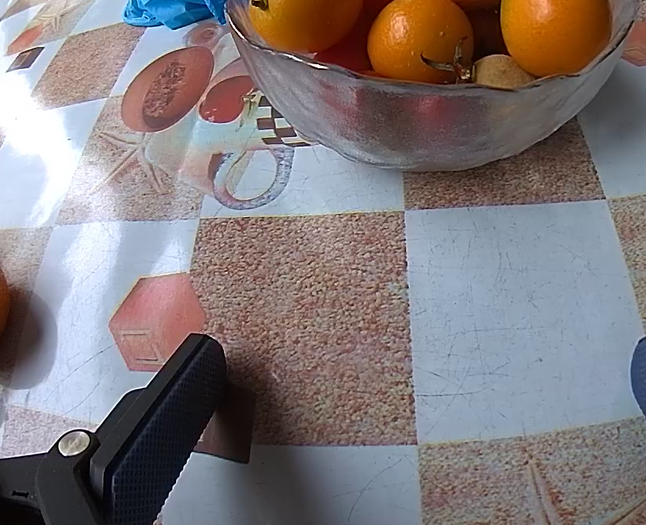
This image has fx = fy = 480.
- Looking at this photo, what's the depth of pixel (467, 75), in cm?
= 13.6
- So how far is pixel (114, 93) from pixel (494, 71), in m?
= 0.167
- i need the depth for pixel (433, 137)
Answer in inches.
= 4.5
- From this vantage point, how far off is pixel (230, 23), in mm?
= 121
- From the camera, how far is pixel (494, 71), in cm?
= 13.1
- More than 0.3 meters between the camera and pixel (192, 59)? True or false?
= false
